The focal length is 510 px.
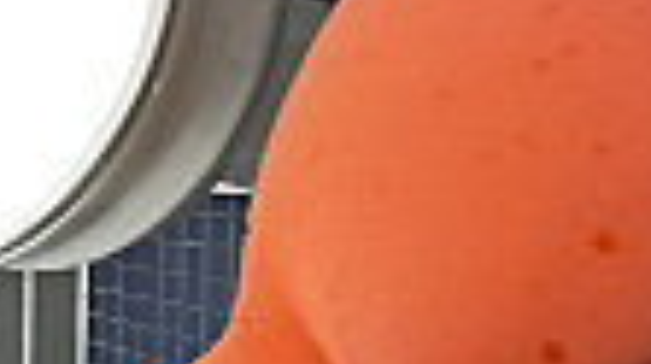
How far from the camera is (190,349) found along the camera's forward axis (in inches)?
33.33

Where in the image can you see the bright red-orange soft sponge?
[554,173]

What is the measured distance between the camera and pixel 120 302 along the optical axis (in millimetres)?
947

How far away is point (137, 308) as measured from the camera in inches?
36.21

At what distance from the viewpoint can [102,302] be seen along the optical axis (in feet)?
3.199

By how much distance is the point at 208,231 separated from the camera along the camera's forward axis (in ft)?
2.730

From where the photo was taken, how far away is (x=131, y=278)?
931 millimetres

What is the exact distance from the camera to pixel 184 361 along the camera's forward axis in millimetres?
854

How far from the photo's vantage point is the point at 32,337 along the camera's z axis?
37.05 inches
